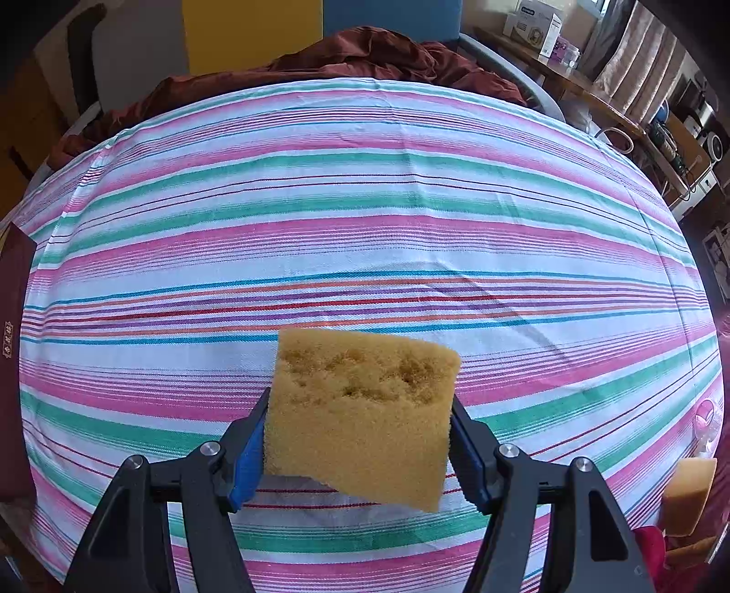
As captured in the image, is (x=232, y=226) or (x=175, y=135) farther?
(x=175, y=135)

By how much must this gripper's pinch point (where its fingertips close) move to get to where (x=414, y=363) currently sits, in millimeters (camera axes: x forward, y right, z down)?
(-29, 19, -20)

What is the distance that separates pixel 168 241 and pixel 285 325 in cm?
11.2

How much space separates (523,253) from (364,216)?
112 mm

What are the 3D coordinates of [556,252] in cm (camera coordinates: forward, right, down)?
(17.1, 15.0, -5.0)

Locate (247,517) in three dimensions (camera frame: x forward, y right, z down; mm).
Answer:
(105, -55, 98)

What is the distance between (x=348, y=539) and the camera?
105mm

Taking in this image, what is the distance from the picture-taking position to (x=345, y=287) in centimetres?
15.1

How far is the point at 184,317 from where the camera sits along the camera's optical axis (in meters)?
0.139

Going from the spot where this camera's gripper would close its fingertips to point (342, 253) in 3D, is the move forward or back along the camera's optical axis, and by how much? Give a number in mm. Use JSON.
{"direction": "forward", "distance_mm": 29}

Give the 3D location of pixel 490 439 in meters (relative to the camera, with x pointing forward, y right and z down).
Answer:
(0.078, 0.043, 0.039)

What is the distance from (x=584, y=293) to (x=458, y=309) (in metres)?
0.115

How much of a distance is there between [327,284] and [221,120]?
23.3cm

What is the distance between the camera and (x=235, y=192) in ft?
0.567

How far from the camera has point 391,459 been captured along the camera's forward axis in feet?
0.298

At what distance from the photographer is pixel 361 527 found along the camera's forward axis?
0.354ft

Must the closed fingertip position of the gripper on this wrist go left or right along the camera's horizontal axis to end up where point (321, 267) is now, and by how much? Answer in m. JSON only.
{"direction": "left", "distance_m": 0.022}

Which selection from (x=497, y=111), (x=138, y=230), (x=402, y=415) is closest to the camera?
(x=402, y=415)

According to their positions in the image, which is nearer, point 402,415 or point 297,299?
point 402,415

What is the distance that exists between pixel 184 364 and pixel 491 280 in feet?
0.605

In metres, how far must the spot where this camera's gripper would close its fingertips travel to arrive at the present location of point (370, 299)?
0.051

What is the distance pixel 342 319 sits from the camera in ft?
0.473

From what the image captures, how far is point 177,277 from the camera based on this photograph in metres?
0.148

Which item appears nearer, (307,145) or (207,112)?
(307,145)

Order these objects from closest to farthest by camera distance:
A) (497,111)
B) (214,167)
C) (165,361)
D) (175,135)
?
(165,361)
(214,167)
(175,135)
(497,111)

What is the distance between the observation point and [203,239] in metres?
0.158

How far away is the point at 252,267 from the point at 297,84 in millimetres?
266
